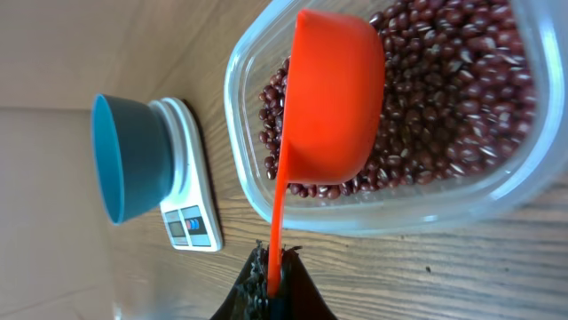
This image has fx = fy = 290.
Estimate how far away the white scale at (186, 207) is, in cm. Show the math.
True span ≈ 21.5 cm
Edge pixels: (164, 98), (196, 250)
Apparent span = √((196 - 164)² + (250 - 98)²) = 155 px
Distance = focal length · true span / apparent span = 290 · 21.5 / 155 = 40.2 cm
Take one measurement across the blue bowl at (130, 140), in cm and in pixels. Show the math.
True span ≈ 14.1 cm
Edge pixels: (124, 98), (142, 213)
Apparent span = √((142 - 124)² + (213 - 98)²) = 116 px
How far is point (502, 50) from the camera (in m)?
0.111
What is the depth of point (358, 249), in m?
0.213
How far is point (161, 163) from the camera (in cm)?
34.2
